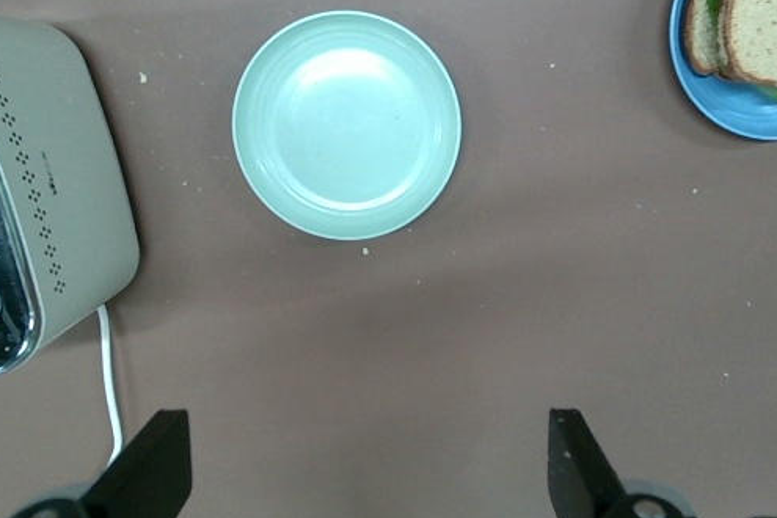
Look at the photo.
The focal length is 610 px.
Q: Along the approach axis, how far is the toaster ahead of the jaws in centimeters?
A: 22.9 cm.
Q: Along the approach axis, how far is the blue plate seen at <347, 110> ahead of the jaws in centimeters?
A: 38.9 cm.
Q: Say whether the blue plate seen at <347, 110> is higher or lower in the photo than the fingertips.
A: Higher.
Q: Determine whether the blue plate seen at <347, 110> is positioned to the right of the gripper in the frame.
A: Nope.
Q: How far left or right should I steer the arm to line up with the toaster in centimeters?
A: 24.4 cm left.
